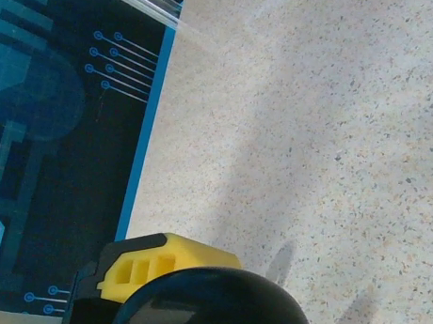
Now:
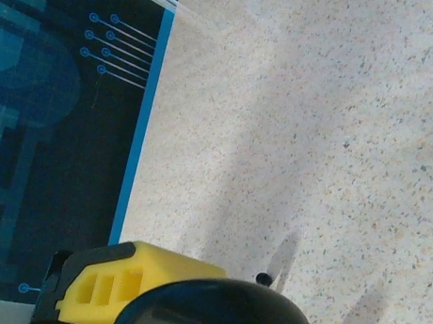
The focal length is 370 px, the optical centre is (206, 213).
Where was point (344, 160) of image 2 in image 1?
[336, 172]
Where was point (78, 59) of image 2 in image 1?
[83, 75]
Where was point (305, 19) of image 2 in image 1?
[299, 39]
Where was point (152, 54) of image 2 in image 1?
[153, 69]
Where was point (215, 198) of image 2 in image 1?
[215, 209]
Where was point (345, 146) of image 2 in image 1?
[337, 159]
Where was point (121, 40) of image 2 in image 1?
[124, 57]
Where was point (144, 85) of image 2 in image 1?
[146, 100]
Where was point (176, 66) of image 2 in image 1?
[177, 81]
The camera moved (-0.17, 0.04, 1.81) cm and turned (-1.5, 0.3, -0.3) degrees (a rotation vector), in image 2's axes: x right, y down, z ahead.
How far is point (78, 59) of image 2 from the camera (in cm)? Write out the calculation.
Match in image 1: (83, 75)
Lens distortion: small
With the camera's turn undone = (83, 75) rotated by (1.5, -0.3, 0.3) degrees = (80, 63)
Shift in y = 63 - 59 = 4 px, too small to triangulate
Depth ≈ 71.2 cm
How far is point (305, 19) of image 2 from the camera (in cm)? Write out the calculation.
Match in image 1: (299, 39)
Lens distortion: small
With the camera's turn undone = (299, 39) rotated by (1.5, -0.3, 0.3) degrees = (299, 28)
Shift in y = 28 - 19 = 9 px, too small to triangulate
Depth ≈ 39.5 cm
